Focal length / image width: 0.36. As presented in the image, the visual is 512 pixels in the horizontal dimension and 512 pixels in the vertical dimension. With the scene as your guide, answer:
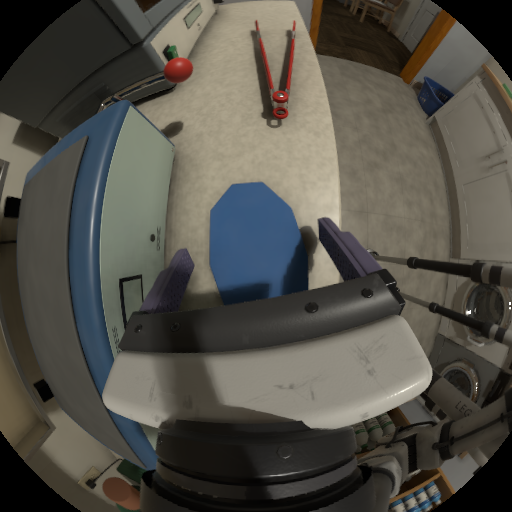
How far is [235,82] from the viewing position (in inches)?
6.53

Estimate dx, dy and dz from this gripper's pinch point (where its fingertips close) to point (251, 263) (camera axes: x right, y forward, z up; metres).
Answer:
(-0.001, 0.011, -0.017)

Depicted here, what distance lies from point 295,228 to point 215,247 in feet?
0.240

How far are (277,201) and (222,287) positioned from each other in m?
0.092

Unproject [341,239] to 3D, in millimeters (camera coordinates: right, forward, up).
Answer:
(53, 108, 10)

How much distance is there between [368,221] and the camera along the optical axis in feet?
3.159

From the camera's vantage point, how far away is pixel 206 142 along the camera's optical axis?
17.2cm

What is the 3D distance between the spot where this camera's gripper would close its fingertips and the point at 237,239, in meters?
0.018

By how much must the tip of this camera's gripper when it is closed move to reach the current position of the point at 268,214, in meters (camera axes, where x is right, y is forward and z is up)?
(0.014, 0.008, 0.026)

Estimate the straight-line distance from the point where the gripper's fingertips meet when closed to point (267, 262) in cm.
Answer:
2.3

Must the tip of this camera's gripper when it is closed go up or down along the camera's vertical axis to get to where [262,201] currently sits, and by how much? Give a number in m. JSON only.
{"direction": "up", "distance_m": 0.038}

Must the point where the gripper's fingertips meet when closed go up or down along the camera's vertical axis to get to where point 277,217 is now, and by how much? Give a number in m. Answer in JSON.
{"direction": "up", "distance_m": 0.023}

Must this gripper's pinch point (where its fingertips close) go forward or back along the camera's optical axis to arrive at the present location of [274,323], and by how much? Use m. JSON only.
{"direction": "back", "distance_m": 0.096}

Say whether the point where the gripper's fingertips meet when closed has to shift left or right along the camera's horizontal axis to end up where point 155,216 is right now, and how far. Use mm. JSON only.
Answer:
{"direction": "left", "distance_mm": 86}

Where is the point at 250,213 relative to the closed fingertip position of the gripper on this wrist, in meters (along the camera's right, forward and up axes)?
(-0.002, 0.010, 0.027)

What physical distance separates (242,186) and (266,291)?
0.097m

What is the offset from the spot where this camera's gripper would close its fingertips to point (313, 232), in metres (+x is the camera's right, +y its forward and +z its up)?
(0.056, 0.013, 0.011)

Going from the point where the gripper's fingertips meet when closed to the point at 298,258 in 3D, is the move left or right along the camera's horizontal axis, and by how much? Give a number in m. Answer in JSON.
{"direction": "right", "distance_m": 0.040}

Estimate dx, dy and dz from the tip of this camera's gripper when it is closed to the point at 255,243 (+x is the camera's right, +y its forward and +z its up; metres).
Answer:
(0.003, 0.010, 0.000)

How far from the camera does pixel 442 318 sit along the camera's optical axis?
88.2 centimetres
